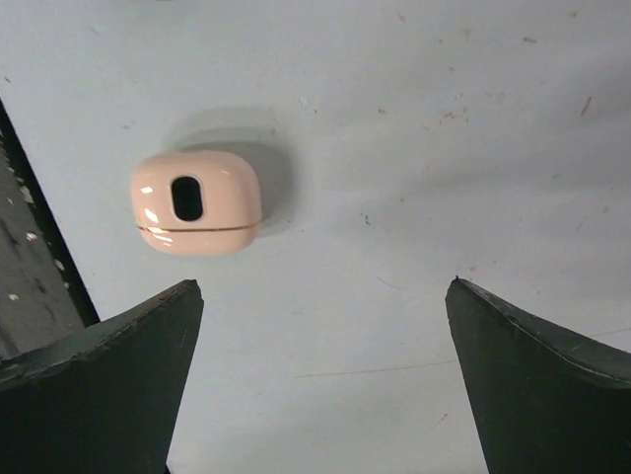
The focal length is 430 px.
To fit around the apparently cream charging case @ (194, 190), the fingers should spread 5.2 cm.
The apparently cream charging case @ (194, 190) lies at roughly 17.0 cm from the camera.
